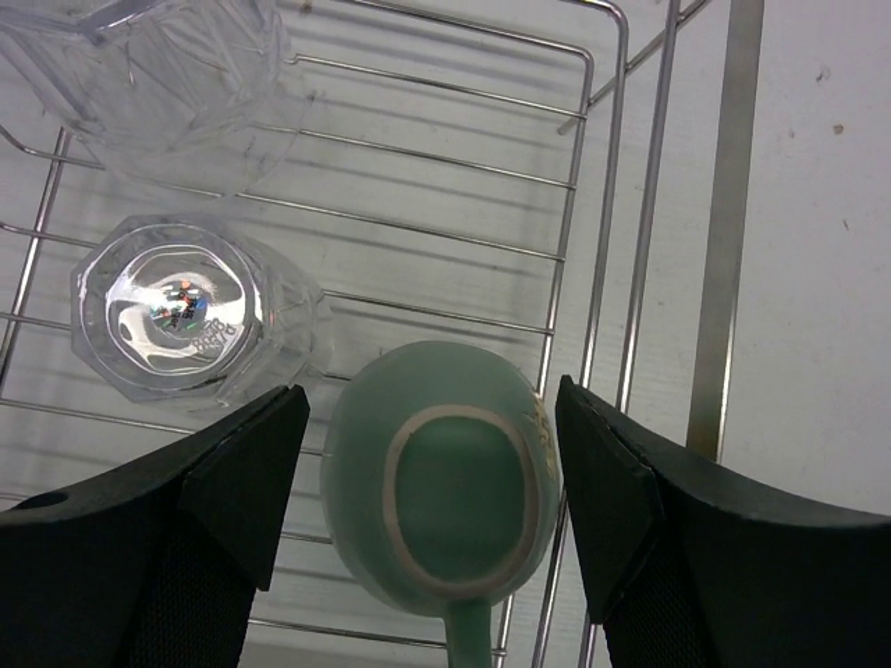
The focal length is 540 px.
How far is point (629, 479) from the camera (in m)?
0.09
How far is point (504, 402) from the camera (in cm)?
14.8
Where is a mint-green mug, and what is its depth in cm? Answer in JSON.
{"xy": [446, 480], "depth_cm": 13.9}
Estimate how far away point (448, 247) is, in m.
0.23
